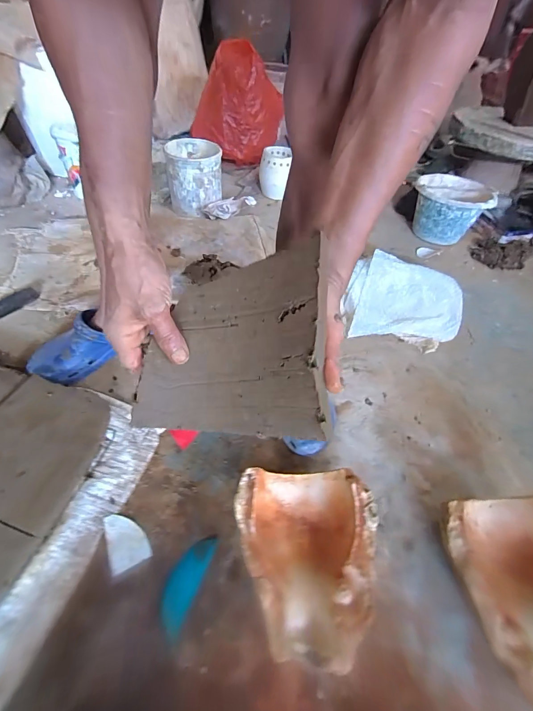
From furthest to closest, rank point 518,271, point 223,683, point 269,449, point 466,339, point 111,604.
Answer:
1. point 518,271
2. point 466,339
3. point 269,449
4. point 111,604
5. point 223,683

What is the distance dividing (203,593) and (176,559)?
59 mm

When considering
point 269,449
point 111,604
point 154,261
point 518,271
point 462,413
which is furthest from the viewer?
point 518,271

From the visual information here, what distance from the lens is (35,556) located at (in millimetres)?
456

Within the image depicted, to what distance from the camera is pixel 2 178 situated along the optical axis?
100.9 centimetres

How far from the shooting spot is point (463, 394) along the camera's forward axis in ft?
2.349

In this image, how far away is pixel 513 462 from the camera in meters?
0.617

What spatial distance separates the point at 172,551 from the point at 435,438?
51.2 centimetres

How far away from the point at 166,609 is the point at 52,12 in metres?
0.634

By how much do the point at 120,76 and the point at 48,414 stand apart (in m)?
0.486

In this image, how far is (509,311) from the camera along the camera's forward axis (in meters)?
0.910

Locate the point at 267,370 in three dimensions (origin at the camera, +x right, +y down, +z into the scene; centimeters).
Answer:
(0.1, 1.5, 31.7)

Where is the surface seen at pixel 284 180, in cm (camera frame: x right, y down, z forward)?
(6.4, -62.0, 114.0)

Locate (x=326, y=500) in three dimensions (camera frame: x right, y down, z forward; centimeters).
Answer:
(9.5, 23.1, 50.9)

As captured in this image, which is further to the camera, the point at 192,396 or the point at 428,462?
the point at 428,462

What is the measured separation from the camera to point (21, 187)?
1039mm

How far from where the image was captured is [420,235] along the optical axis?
1105 mm

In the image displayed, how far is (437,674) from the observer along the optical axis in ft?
1.385

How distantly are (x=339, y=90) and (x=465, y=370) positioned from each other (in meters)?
0.668

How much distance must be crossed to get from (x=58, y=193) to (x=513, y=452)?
1.484 meters

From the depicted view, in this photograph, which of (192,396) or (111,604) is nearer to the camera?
(192,396)

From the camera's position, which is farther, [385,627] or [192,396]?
[385,627]

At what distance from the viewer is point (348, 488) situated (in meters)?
0.489
